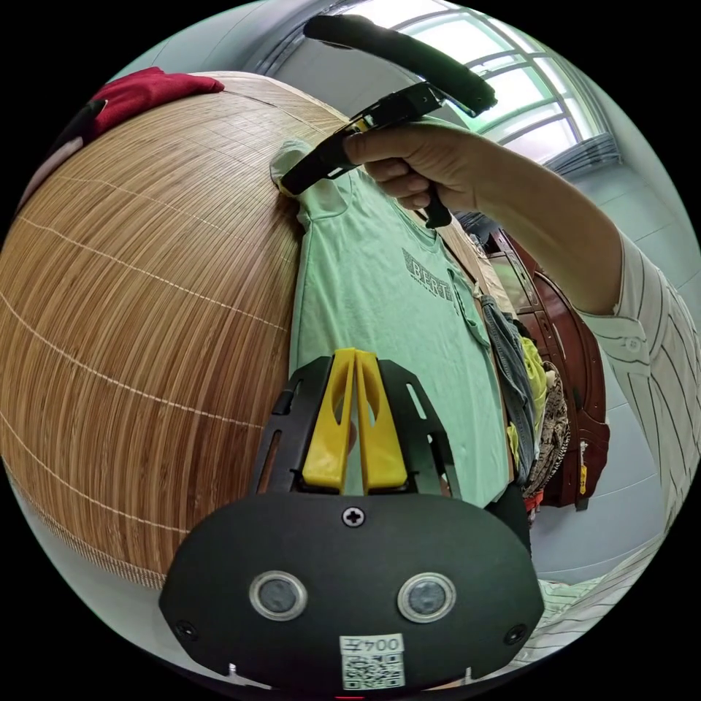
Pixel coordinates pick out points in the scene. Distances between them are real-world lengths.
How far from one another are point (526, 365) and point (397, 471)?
760mm

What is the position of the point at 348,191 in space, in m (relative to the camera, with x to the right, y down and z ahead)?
(-0.007, -0.236, 0.236)

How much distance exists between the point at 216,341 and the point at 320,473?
92 millimetres

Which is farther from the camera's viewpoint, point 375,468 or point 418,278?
point 418,278

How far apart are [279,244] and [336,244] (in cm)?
6.5

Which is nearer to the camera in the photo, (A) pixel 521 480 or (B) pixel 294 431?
(B) pixel 294 431

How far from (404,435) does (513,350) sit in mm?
681

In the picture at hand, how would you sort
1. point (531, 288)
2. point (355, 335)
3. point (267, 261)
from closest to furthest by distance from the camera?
point (267, 261), point (355, 335), point (531, 288)

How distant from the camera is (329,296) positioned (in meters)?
0.168

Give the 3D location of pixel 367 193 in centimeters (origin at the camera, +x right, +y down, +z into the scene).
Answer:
(2.5, -29.5, 30.1)

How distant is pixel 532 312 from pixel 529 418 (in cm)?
106.6

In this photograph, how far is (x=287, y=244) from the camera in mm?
158

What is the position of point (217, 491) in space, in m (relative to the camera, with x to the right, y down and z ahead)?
(-0.068, 0.067, 0.077)

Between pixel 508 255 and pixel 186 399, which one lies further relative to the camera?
pixel 508 255

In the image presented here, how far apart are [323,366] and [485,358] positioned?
1.639 feet

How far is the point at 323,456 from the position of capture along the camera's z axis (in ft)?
0.221

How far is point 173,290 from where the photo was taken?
3.55 inches

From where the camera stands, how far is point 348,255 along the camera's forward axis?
8.01 inches

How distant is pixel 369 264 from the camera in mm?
227

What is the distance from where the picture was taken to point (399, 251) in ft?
1.007

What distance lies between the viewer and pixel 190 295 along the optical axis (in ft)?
0.319

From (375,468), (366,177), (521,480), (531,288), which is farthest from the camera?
(531,288)

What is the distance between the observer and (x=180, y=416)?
0.257 feet
